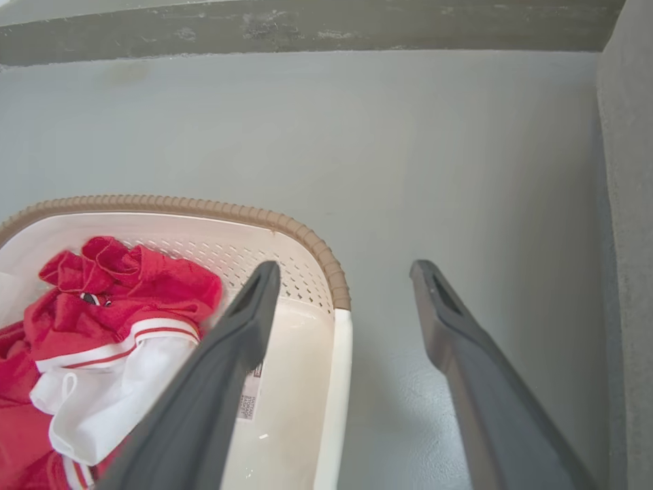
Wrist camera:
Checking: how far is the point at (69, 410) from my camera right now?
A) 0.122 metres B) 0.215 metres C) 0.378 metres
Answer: B) 0.215 metres
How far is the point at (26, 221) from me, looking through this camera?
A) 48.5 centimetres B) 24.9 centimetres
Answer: B) 24.9 centimetres
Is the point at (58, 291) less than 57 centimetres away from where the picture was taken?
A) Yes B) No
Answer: A) Yes
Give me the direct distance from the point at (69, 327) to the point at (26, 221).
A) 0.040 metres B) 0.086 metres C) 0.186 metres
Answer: B) 0.086 metres
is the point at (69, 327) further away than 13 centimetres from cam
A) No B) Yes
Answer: B) Yes
